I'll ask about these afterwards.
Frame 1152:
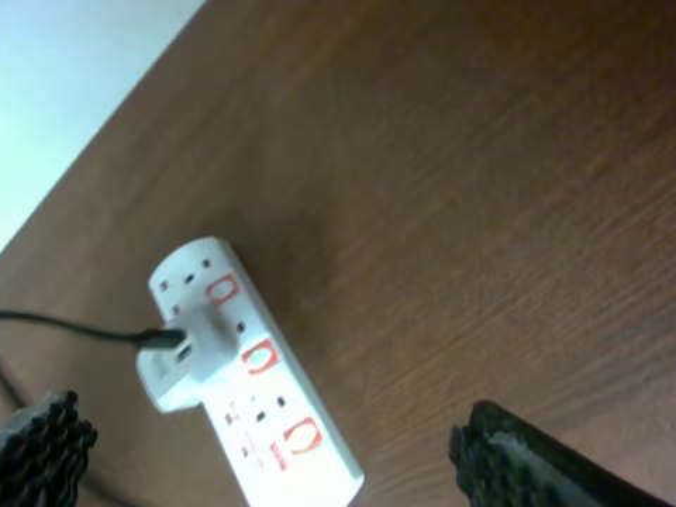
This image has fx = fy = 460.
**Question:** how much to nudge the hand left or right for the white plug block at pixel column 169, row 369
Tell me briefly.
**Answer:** It comes to 6.9 centimeters to the left.

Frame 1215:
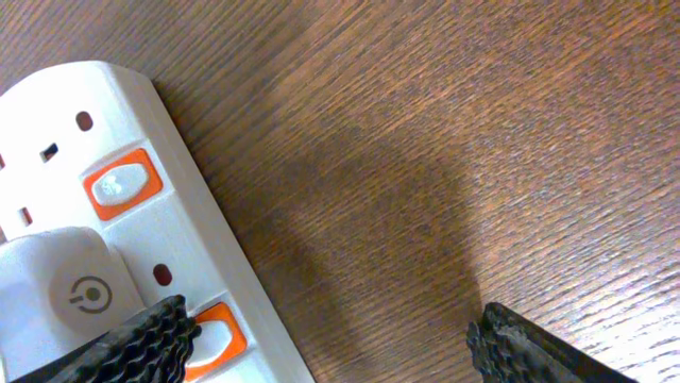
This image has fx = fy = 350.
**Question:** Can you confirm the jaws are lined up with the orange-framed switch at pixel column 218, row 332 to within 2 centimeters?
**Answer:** No.

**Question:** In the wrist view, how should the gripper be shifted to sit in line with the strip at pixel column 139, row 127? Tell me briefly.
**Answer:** Jog 6.2 centimeters to the left and 4.4 centimeters up.

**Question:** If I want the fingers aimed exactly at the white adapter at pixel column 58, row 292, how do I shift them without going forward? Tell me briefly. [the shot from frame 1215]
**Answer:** Just 6.2 centimeters to the left and 1.8 centimeters up.

